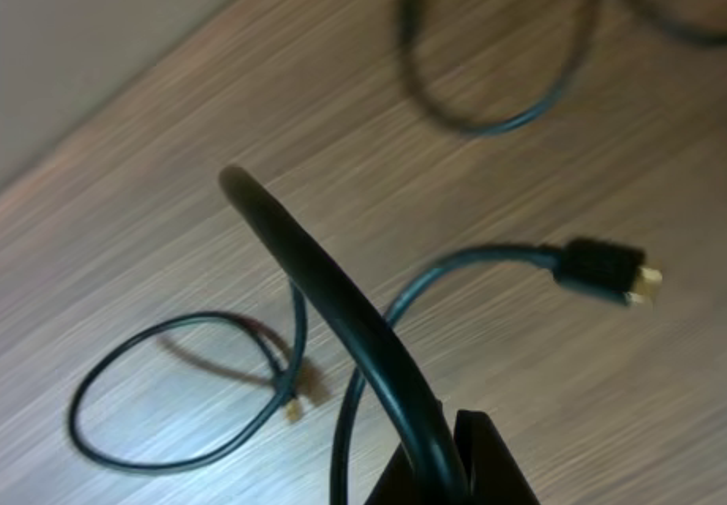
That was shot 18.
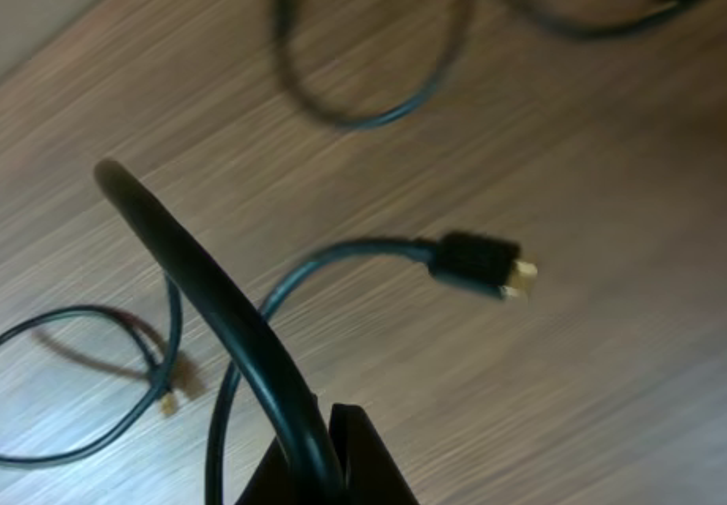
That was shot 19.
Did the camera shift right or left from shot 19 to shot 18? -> Left.
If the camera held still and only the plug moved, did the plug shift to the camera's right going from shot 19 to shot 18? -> Yes.
